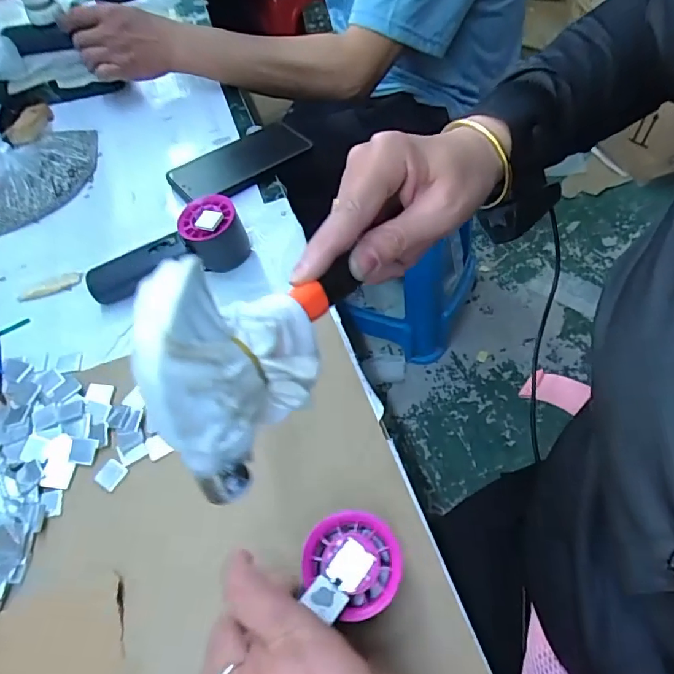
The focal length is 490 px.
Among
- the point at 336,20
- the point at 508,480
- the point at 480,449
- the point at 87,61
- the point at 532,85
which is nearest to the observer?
the point at 532,85

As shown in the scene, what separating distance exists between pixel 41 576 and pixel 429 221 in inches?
13.91

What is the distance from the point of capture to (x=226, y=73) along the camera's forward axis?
2.243ft

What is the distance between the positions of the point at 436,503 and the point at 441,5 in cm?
89.1

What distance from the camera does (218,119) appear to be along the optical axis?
65.8 centimetres

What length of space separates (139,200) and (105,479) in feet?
1.129

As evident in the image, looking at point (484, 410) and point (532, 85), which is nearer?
point (532, 85)

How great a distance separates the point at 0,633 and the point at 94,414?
155mm

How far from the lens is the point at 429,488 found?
1077 mm

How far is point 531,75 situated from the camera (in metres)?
0.337

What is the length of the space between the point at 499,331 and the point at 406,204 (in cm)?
106.9

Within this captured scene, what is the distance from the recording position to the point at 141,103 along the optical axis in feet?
2.350

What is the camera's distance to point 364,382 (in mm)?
409

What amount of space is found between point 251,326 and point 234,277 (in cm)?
28.6

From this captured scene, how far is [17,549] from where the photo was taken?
345 mm

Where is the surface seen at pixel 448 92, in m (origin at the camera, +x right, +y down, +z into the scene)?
(0.177, -0.388, 0.783)

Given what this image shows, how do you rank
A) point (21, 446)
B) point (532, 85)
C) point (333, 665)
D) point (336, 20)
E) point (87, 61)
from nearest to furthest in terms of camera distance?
point (333, 665)
point (532, 85)
point (21, 446)
point (87, 61)
point (336, 20)

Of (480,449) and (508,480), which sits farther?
(480,449)

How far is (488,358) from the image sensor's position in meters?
1.236

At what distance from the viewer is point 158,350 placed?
189mm

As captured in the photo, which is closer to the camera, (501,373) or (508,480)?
(508,480)

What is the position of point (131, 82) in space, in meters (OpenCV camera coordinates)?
(-0.300, -0.371, 0.717)

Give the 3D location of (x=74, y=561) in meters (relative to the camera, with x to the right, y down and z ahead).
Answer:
(-0.185, 0.158, 0.347)
